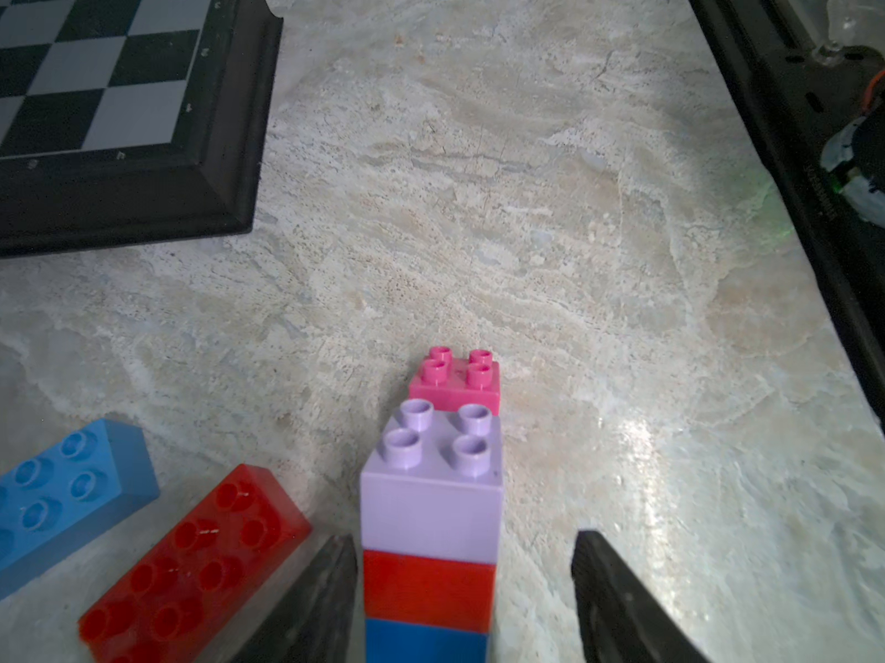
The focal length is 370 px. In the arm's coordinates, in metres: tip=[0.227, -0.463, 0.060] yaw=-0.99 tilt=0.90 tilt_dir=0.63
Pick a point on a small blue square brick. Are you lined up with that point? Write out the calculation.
Small blue square brick: at (28, 519)
Where the gripper would land, going straight down: (462, 547)
Error right in the image ≈ -0.151 m
Error up in the image ≈ 0.006 m
Image right, in the arm's axes = (cos(yaw), sin(yaw)) = (cos(-0.99), sin(-0.99)) = (0.549, -0.836)
Image up, in the arm's axes = (-sin(yaw), cos(yaw)) = (0.836, 0.549)
Move = error right * image right + error up * image up = -0.151 * (0.549, -0.836) + 0.006 * (0.836, 0.549) = (-0.078, 0.130) m
Goal = tip + move = (0.227, -0.463) + (-0.078, 0.130) = (0.149, -0.333) m
Distance to move = sqrt((-0.078)^2 + 0.130^2) = 0.152 m
Lined up (within 0.02 m)? 0.152 >= 0.02, so no
